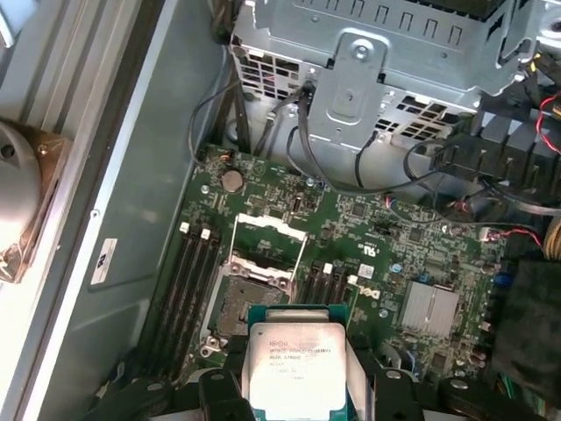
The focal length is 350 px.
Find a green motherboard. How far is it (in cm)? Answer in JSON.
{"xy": [414, 284], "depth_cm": 31.7}
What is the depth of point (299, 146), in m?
0.351
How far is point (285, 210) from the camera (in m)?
0.333
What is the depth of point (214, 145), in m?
0.338
